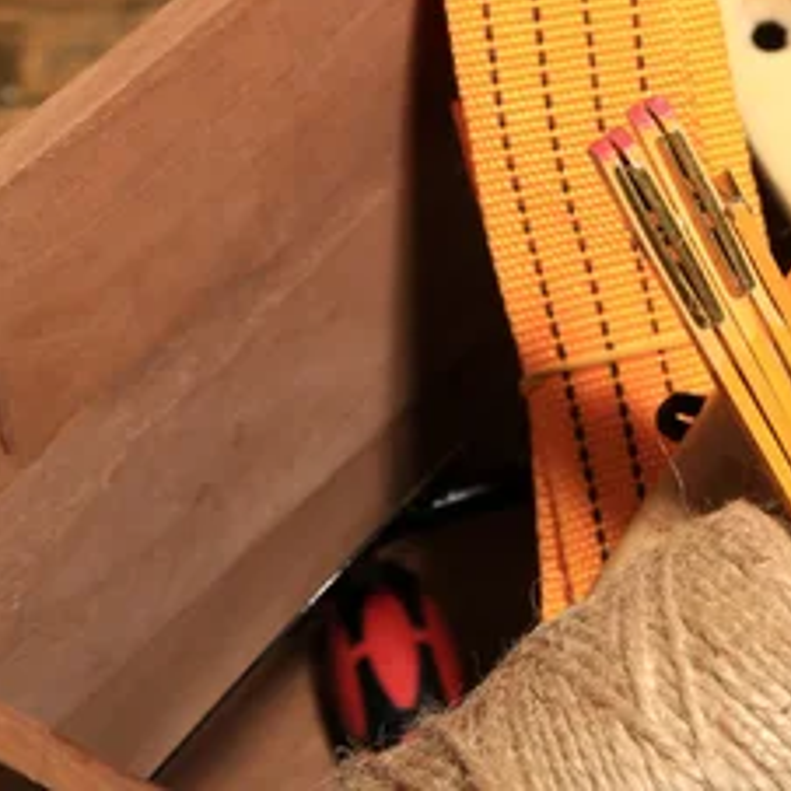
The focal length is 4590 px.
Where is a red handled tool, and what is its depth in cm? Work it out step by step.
Position in the image: (383, 656)
Edge pixels: (383, 747), (386, 561)
Apparent span = √((386 − 383)² + (747 − 561)²) = 186 px
Real span ≈ 4.7 cm
Depth = focal length × real span / apparent span = 4590 × 4.7 / 186 = 116.0 cm
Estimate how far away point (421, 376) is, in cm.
119.2
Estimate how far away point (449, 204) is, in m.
1.17
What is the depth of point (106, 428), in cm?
107.5
